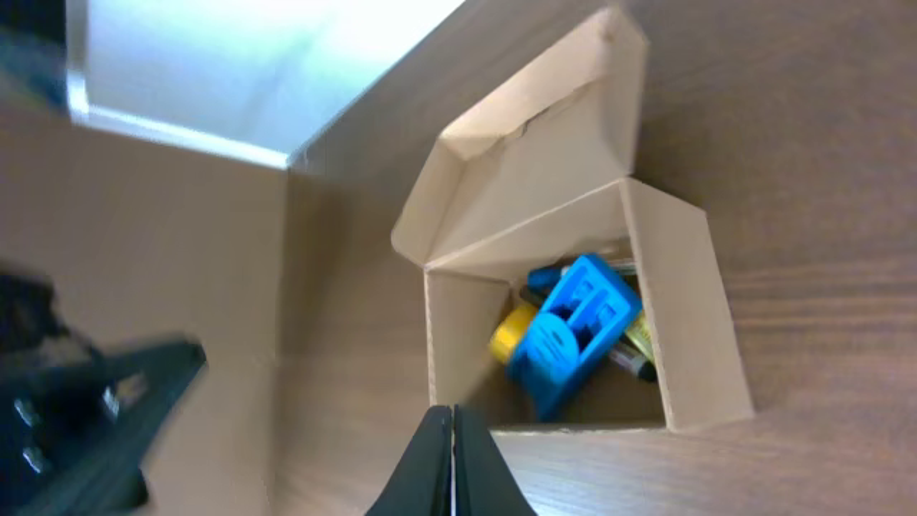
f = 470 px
grip width for the blue case at (591, 308)	0.055 m
